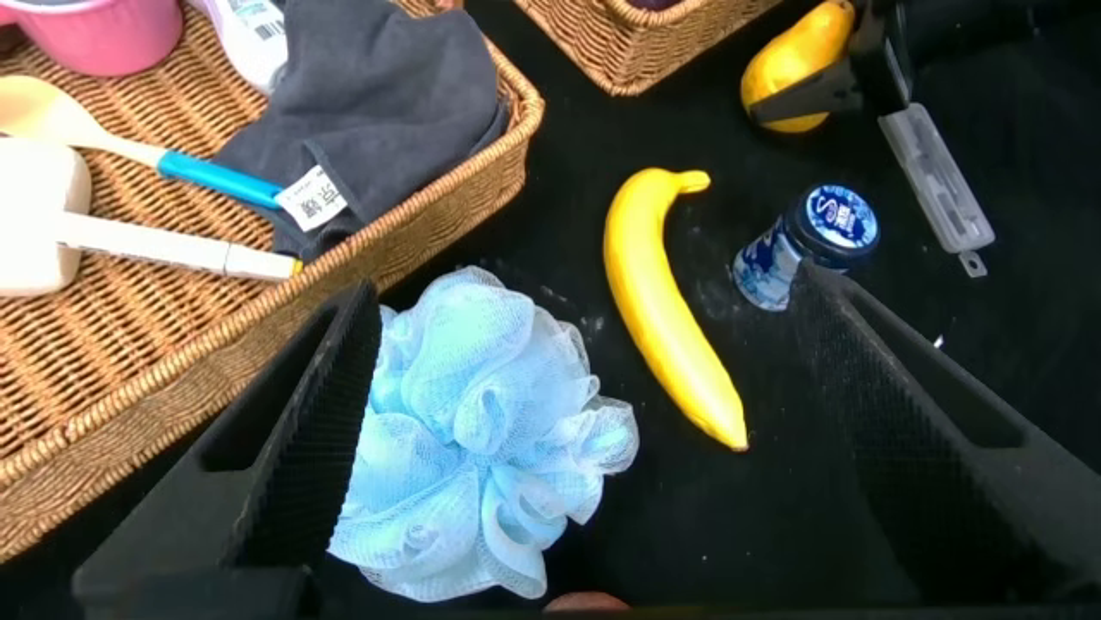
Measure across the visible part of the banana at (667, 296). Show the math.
Actual size ≈ 15.6 cm
Opposite edges: (649, 169), (685, 414)
Apparent size = √((685 − 649)² + (414 − 169)²) = 248 px
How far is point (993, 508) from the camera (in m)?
0.066
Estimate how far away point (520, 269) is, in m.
0.345
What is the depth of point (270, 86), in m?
0.333
